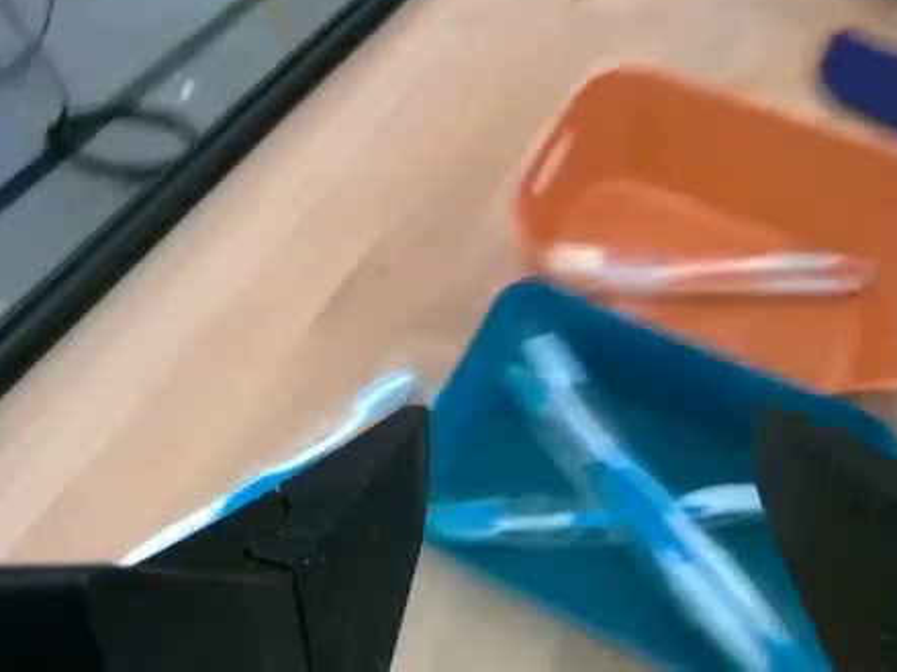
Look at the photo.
- How far should I advance the hand so its fingertips are level with the toothbrush at column 728, row 609?
- about 10.7cm
- Question for the scene: gripper goes 40cm ahead in its facing direction — is the blue bin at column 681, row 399 still beyond it? Yes or no?
- no
- Which side would I find the blue bin on relative to my fingers, left or right?
- right
- What is the lateral distance, with direction, from the gripper tips to the toothbrush at column 728, row 609?
- 6.9cm right
- Need the vertical delta between the gripper's pointing axis and the toothbrush at column 728, row 609 in end-effector coordinates.
- 14.3cm down
